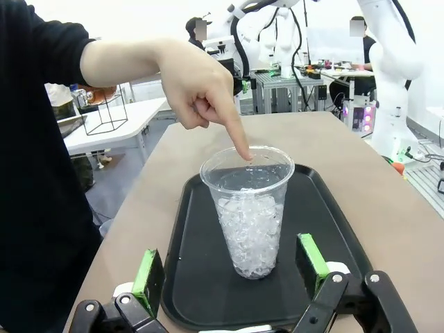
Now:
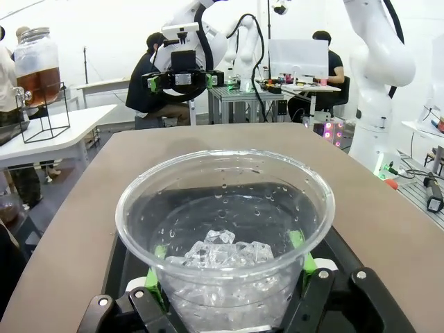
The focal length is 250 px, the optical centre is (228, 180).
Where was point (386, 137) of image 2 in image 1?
[402, 124]
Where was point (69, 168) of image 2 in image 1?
[120, 155]
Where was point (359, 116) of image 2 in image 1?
[377, 106]
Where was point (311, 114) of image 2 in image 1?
[350, 99]
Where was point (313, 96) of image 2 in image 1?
[352, 81]
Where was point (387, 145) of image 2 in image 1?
[404, 131]
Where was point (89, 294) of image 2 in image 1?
[162, 237]
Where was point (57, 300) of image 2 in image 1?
[139, 243]
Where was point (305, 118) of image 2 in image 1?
[345, 102]
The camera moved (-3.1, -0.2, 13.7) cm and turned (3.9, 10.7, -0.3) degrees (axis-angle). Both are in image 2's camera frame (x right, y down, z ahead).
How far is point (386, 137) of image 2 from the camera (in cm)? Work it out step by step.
In image 1: (402, 124)
Lens distortion: too large to triangulate
Depth ≈ 61.4 cm
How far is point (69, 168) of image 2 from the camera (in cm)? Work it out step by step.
In image 1: (120, 155)
Lens distortion: too large to triangulate
Depth ≈ 252.4 cm
